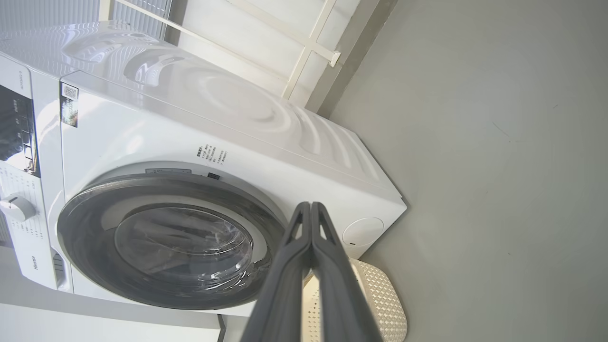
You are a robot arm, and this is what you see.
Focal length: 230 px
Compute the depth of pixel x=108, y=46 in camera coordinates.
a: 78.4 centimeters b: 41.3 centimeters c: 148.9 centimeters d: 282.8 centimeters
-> b
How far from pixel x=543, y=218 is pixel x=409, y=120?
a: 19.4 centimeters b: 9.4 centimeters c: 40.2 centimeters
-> c
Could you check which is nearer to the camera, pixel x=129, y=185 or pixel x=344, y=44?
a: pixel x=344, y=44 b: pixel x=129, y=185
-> b
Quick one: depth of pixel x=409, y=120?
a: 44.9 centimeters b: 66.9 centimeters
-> b
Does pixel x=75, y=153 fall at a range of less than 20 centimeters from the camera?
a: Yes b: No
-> b
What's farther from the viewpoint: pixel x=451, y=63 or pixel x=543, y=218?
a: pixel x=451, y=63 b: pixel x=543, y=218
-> a
